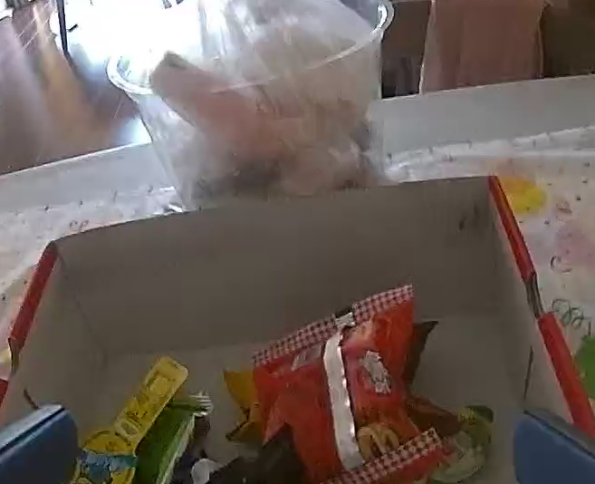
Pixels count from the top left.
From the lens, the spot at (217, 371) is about 17.5 in away.
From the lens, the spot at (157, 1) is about 152.9 in away.
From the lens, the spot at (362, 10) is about 20.9 in away.
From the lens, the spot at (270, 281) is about 17.0 in away.
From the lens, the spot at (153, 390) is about 14.1 in away.
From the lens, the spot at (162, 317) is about 17.7 in away.
